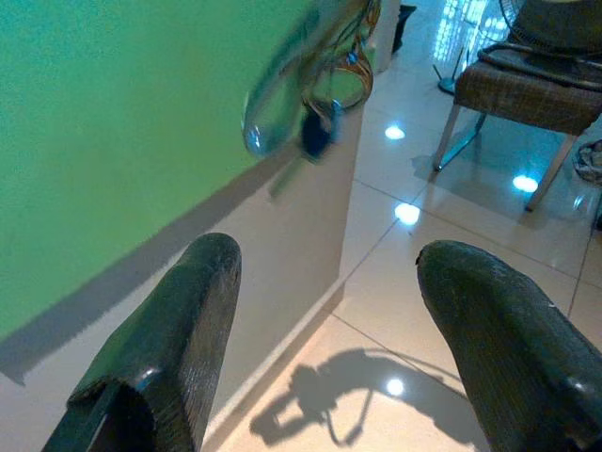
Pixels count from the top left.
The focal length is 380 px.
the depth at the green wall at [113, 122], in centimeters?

28.7 centimeters.

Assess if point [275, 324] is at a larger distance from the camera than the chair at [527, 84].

No.

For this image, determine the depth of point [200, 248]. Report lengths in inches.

3.5 inches.

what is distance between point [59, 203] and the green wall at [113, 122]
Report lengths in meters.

0.072 meters.

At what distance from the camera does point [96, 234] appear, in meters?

0.318 meters.

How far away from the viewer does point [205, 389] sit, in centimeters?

7.4 centimeters.

